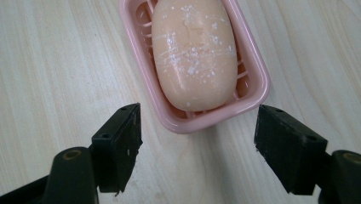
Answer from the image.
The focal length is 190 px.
Prompt: The pink dish at (255, 91) or the spot at (117, 117): which one is farther away from the camera?
Response: the pink dish at (255, 91)

Prompt: Please report the distance between the lens and the spot at (142, 140). (in inches)
Response: around 6.4 inches

Prompt: Let me know the depth of the spot at (78, 38). (in inches)
Response: around 6.9 inches

Prompt: Along the camera's viewing axis, how much farther is the spot at (51, 66) than the spot at (301, 144), in inches?
Response: around 4.3 inches

Prompt: what is distance between the spot at (301, 144) and the pink dish at (255, 91)
(in inches)
Response: around 2.8 inches

Prompt: Camera-to-spot at (344, 42) range, in inches?
Response: around 6.3 inches

